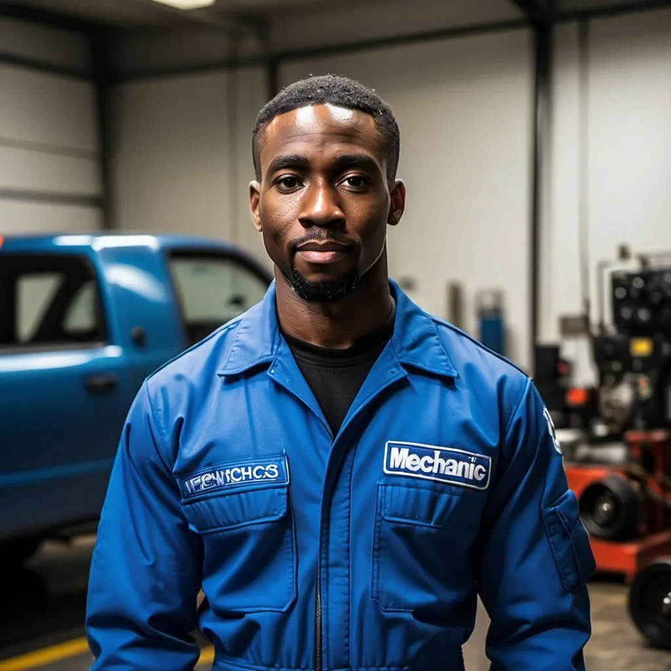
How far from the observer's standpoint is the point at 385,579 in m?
1.68

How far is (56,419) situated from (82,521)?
615mm

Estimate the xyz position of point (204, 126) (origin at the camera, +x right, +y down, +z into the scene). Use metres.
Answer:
(-1.51, -2.40, 11.74)

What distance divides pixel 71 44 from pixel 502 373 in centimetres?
1105

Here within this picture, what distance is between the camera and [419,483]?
170 centimetres

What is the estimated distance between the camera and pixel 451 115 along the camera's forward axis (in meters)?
10.1

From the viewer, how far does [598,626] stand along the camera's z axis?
5.04 meters

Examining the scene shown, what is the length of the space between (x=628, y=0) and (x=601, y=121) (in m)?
1.09

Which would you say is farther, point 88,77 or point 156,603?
point 88,77

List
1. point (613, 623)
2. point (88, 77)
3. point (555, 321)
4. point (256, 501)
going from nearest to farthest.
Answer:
1. point (256, 501)
2. point (613, 623)
3. point (555, 321)
4. point (88, 77)

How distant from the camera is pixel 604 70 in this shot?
9.27 meters

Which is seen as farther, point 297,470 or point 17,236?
point 17,236

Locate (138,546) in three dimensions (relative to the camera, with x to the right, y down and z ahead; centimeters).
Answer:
(-34, 37, 177)

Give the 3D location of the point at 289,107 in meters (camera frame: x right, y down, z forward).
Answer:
(-0.08, -0.39, 1.76)

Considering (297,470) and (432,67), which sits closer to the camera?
(297,470)

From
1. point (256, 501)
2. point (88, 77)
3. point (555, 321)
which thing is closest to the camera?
point (256, 501)

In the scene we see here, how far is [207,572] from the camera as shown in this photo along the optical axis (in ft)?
5.82

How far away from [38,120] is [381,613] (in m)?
10.6

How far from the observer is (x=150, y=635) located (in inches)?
68.6

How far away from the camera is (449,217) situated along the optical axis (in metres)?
10.2

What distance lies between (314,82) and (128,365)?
148 inches

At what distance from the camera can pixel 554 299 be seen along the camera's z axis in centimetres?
957

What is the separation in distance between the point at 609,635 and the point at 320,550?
3625 mm
